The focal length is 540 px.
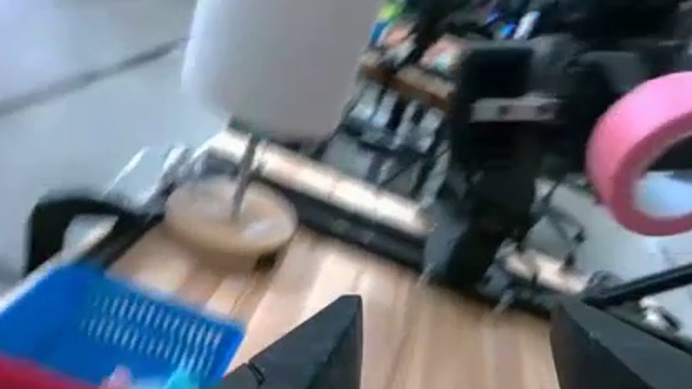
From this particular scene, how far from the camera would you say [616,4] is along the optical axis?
0.903 feet

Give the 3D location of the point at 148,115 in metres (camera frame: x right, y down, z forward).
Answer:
(-0.981, -0.391, 2.895)

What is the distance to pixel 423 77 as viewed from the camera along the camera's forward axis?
176.1 centimetres

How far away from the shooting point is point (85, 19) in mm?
3827

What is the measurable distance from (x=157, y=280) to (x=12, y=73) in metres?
2.722

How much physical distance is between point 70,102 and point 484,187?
260.4 centimetres

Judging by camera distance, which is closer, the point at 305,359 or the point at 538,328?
the point at 305,359

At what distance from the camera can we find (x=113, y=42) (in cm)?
364.1

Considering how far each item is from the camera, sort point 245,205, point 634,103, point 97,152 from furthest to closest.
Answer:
point 97,152 > point 245,205 > point 634,103

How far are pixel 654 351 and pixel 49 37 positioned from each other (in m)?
3.795

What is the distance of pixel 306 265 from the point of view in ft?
2.123

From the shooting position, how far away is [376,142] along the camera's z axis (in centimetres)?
278.2

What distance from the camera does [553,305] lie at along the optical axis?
2.300ft

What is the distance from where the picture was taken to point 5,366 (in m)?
0.341

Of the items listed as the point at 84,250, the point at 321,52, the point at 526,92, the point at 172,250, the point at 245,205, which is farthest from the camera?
the point at 245,205

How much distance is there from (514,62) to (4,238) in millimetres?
1924

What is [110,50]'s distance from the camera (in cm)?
348.9

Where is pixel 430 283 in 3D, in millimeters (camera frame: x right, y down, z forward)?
(112, 117, 696)

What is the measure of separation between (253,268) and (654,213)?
18.02 inches

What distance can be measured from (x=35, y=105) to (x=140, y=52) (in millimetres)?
1106

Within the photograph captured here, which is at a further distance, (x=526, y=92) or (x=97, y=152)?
(x=97, y=152)

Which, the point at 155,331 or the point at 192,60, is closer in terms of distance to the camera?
the point at 155,331

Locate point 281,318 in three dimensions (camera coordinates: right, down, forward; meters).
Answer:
(-0.064, 0.127, 0.554)
